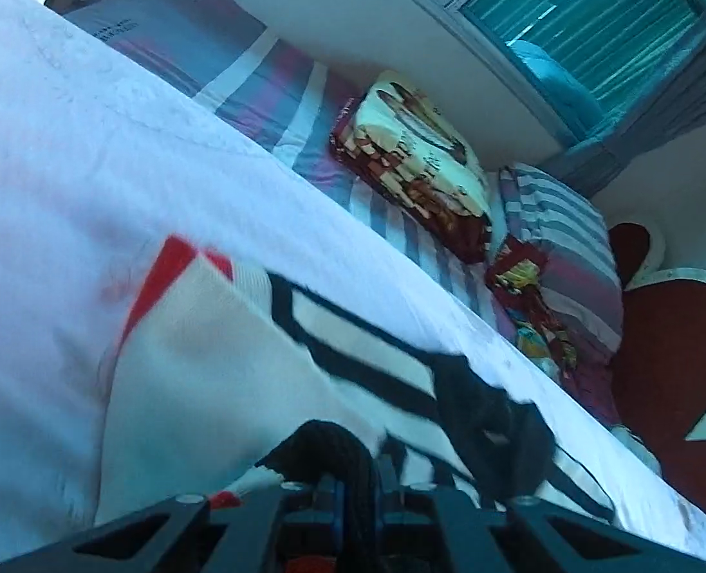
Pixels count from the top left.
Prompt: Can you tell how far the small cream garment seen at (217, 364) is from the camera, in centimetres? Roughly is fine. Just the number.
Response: 18

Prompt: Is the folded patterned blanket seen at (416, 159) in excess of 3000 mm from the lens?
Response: no

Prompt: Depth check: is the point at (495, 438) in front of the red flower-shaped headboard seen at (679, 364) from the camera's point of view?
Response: yes

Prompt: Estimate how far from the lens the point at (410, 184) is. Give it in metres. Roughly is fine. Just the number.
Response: 1.15

